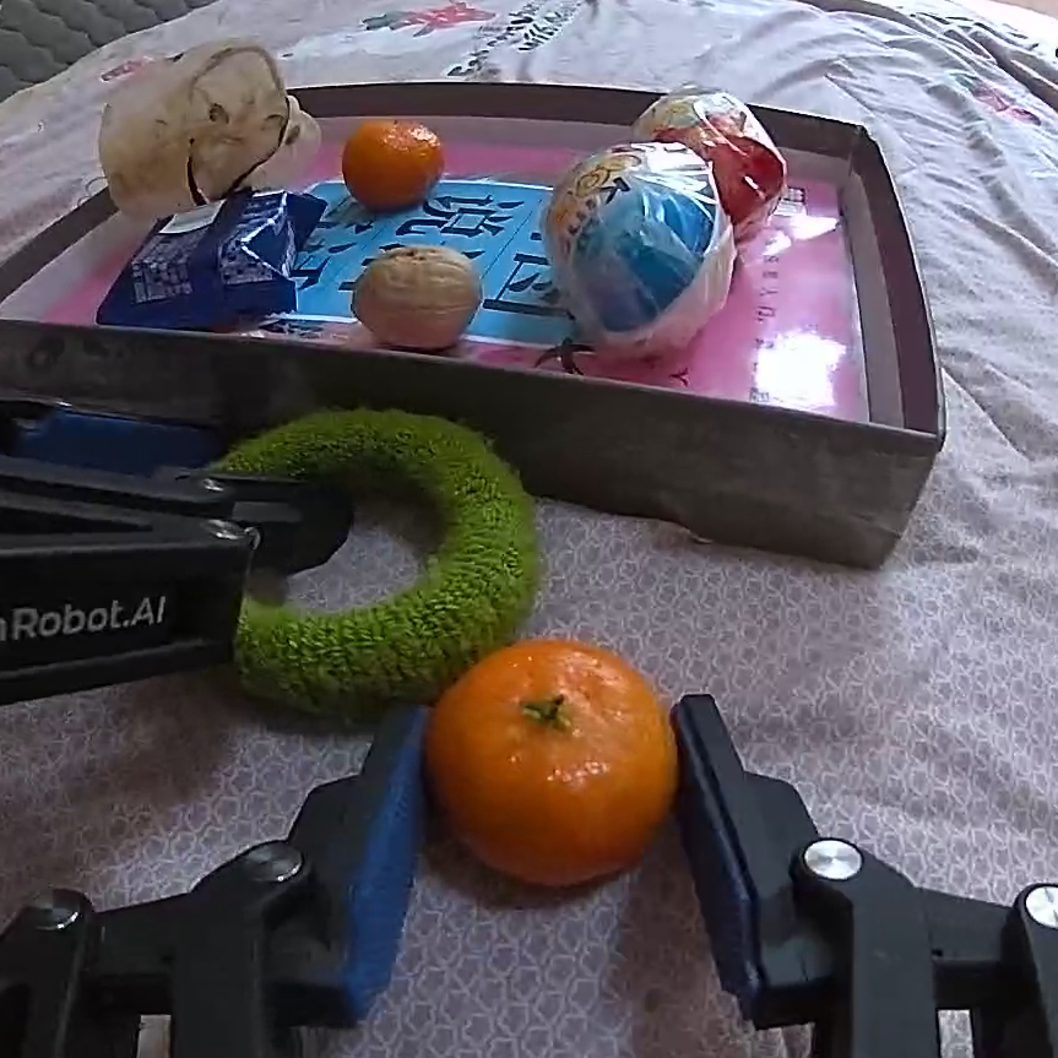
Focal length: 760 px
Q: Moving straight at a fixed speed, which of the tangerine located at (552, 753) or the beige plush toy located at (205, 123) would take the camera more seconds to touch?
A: The beige plush toy.
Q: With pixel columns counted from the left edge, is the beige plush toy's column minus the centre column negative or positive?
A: Negative.
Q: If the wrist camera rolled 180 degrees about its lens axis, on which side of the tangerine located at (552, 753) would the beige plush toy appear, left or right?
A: Right.
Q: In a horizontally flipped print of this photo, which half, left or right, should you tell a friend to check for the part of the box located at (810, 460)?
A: Left.
